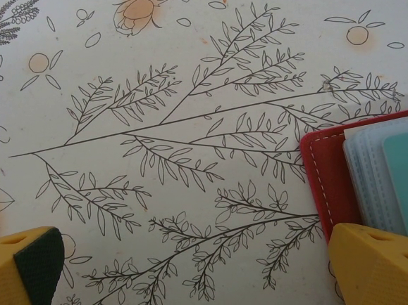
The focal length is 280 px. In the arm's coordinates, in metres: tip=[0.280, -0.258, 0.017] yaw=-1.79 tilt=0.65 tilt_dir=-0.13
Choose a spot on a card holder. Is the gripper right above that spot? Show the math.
Card holder: pixel (323, 179)
Going straight down, the gripper lands at: (196, 235)
Error right in the image ≈ 0.046 m
Error up in the image ≈ 0.019 m
Image right, in the arm's axes = (cos(yaw), sin(yaw)) = (cos(-1.79), sin(-1.79)) = (-0.217, -0.976)
Image up, in the arm's axes = (-sin(yaw), cos(yaw)) = (0.976, -0.217)
Move = error right × image right + error up × image up = 0.046 × (-0.217, -0.976) + 0.019 × (0.976, -0.217) = (0.009, -0.049) m
Target = tip + move = (0.280, -0.258) + (0.009, -0.049) = (0.289, -0.307) m
Distance to move = √(0.009² + (-0.049)²) = 0.050 m
Lined up (within 0.02 m)? 0.050 ≥ 0.02, so no
